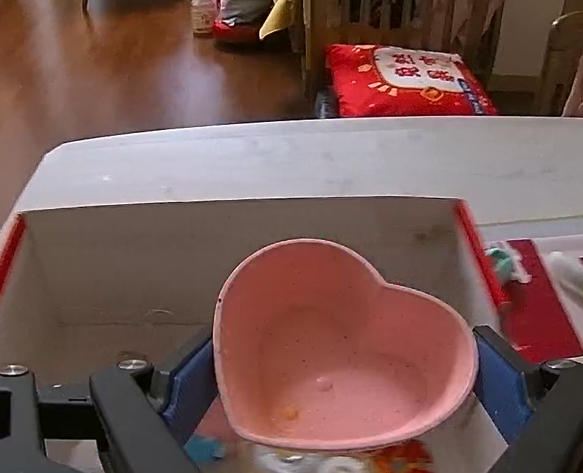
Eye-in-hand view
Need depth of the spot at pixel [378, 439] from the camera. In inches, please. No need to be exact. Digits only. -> 5
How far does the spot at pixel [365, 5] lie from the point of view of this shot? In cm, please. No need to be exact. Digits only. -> 170
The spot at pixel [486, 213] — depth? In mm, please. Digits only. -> 483
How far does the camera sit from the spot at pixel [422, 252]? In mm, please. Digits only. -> 352
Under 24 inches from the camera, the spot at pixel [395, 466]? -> yes
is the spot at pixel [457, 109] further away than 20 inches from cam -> yes
